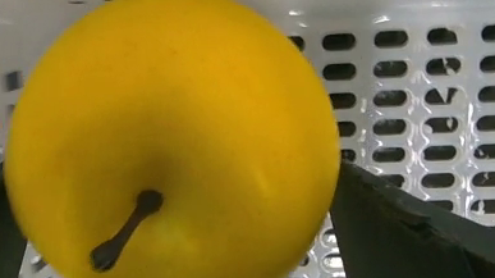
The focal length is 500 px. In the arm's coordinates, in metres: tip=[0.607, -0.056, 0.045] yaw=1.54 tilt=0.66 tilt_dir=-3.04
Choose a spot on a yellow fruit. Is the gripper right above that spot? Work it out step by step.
Yellow fruit: at (170, 96)
Where the gripper would land: (182, 166)
Error right in the picture ≈ 0.002 m
Error up in the picture ≈ 0.029 m
Picture right, in the arm's axes = (cos(yaw), sin(yaw)) = (cos(1.54), sin(1.54)) = (0.031, 1.000)
Picture up, in the arm's axes = (-sin(yaw), cos(yaw)) = (-1.000, 0.031)
Move = error right × picture right + error up × picture up = 0.002 × (0.031, 1.000) + 0.029 × (-1.000, 0.031) = (-0.029, 0.003) m
Target = tip + move = (0.607, -0.056) + (-0.029, 0.003) = (0.578, -0.053) m
Distance to move = √((-0.029)² + 0.003²) = 0.029 m
Lined up (within 0.02 m)? 0.029 ≥ 0.02, so no
